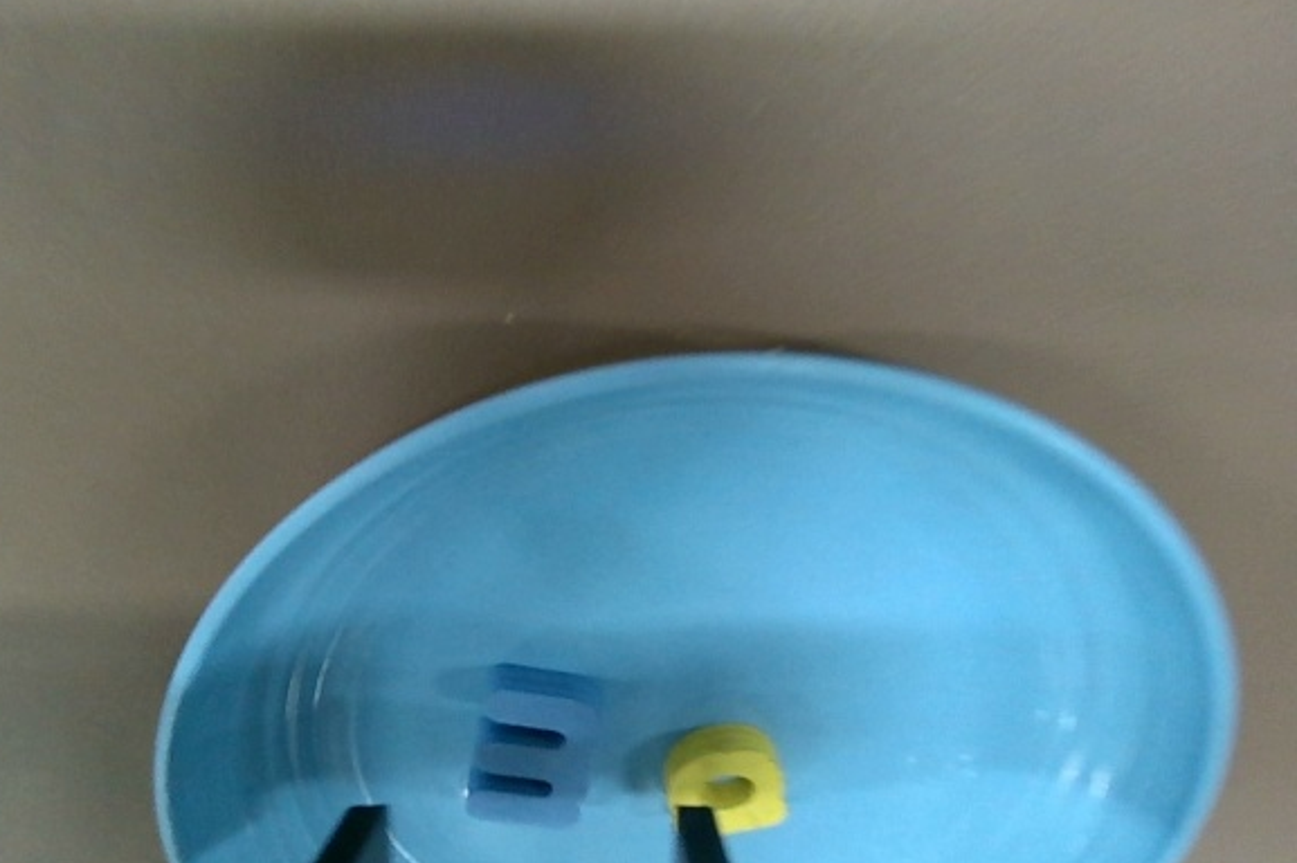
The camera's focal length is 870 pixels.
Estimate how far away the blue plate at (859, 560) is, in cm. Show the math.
Physical size ≈ 18.1 cm
Edges: (157, 772), (1224, 623)
Apparent size = √((1224 - 157)² + (772 - 623)²) = 1077 px
Distance from the camera = focal length · physical size / apparent size = 870 · 18.1 / 1077 = 14.6 cm
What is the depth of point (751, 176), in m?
0.128
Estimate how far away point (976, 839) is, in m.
0.195
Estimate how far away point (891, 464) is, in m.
0.146
